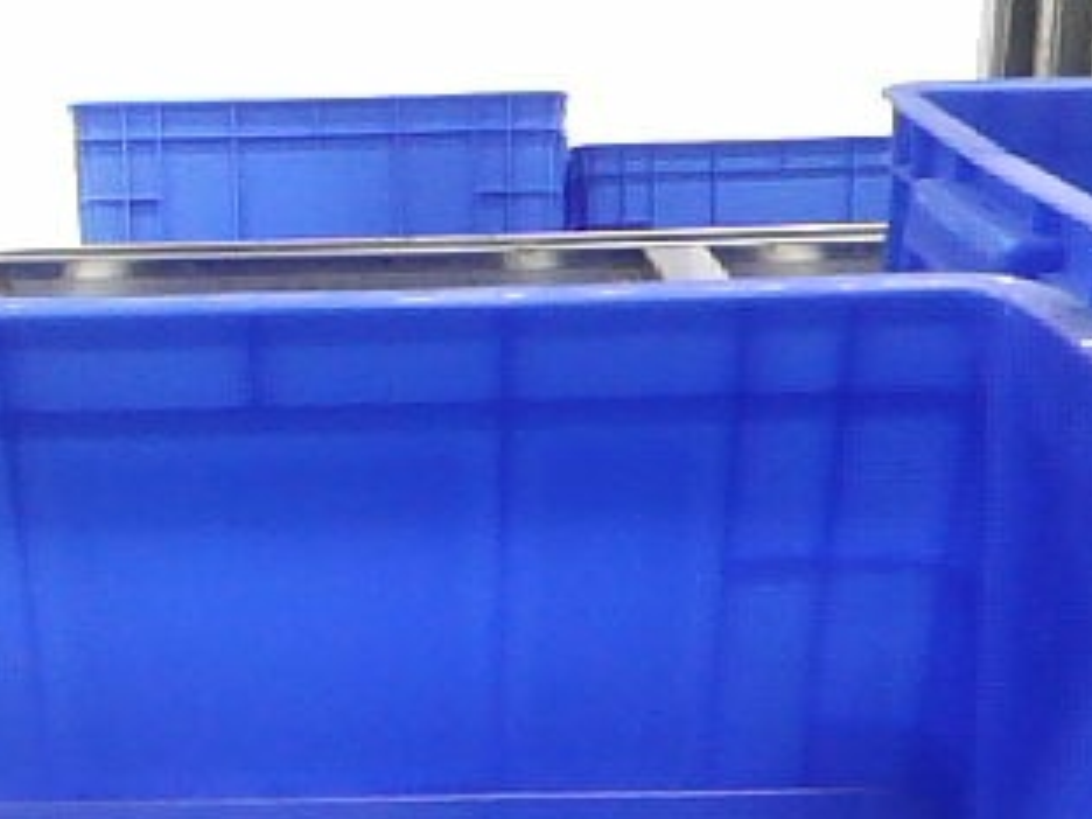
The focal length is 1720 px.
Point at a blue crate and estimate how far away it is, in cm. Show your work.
Location: (376, 162)
Endpoints: (79, 174), (566, 162)
Size in pixels = √((566 − 79)² + (174 − 162)²) = 487 px
Actual size ≈ 42.1 cm
Depth = focal length × actual size ÷ size in pixels = 1720 × 42.1 ÷ 487 = 148.7 cm
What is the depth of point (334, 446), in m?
0.485
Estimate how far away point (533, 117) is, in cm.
148.1
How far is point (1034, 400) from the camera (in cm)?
44.5
